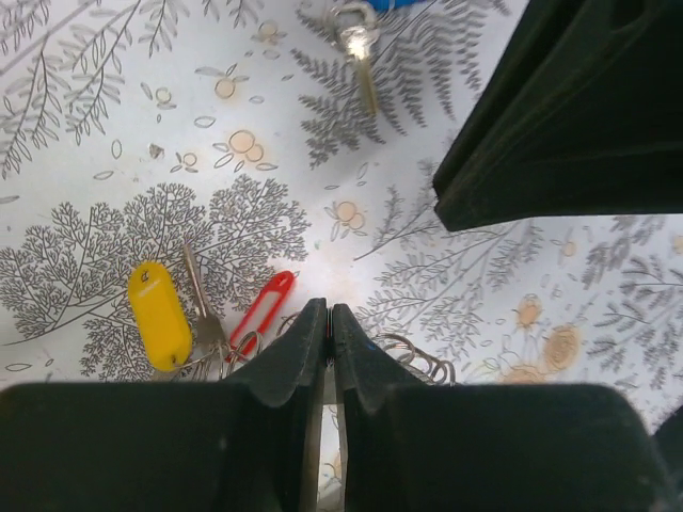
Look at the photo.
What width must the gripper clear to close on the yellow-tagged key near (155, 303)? Roughly 2.0 centimeters.
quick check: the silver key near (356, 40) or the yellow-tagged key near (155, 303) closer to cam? The closer one is the yellow-tagged key.
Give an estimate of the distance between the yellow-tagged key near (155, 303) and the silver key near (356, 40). Estimated: 15.4 centimeters.
